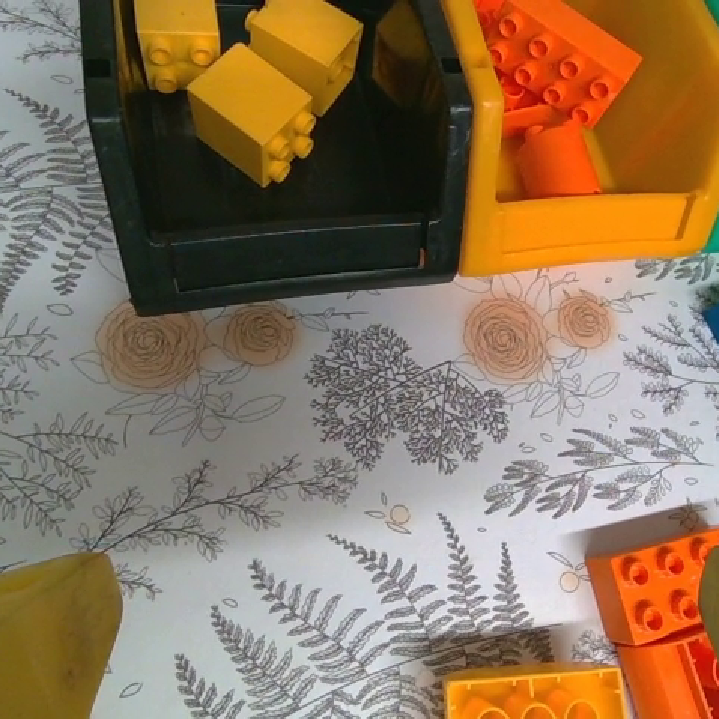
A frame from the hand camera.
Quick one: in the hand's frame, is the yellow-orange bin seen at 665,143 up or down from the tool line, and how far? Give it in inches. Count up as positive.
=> 1.8
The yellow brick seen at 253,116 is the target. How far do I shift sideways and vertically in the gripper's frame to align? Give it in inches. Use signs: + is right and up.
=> (-2.3, 2.3)
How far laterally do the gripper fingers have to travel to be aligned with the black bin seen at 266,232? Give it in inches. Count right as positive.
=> -1.9
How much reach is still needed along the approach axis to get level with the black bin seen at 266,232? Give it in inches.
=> 5.2
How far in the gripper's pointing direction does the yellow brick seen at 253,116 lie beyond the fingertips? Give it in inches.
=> 7.0
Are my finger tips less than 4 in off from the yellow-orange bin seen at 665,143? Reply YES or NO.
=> NO.
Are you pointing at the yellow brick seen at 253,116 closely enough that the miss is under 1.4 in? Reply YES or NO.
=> NO.
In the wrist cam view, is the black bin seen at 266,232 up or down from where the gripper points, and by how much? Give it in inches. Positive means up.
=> 0.9
